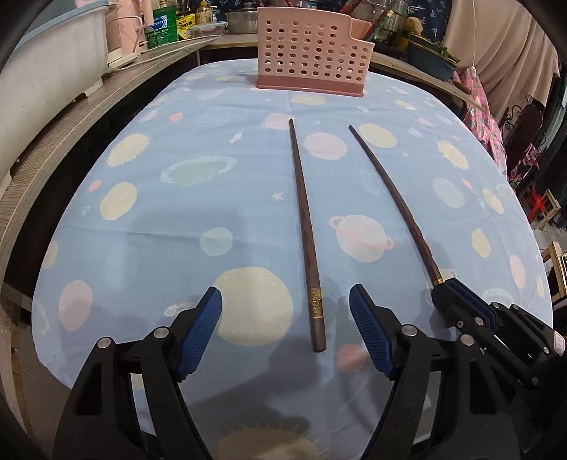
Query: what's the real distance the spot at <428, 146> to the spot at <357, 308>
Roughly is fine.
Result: From the spot at <428, 146> to the spot at <357, 308> it is 27 centimeters.
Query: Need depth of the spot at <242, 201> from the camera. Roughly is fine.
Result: The spot at <242, 201> sits 17 centimeters from the camera.
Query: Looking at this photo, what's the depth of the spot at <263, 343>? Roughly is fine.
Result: The spot at <263, 343> has a depth from the camera of 11 centimeters.
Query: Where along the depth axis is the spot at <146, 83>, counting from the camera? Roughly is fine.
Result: From the lens, the spot at <146, 83> is about 27 centimeters away.
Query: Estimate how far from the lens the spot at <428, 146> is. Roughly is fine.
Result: Measured from the camera, the spot at <428, 146> is 24 centimeters away.
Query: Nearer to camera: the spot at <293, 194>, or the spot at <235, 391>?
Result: Of the spot at <293, 194> and the spot at <235, 391>, the lower depth value goes to the spot at <235, 391>.
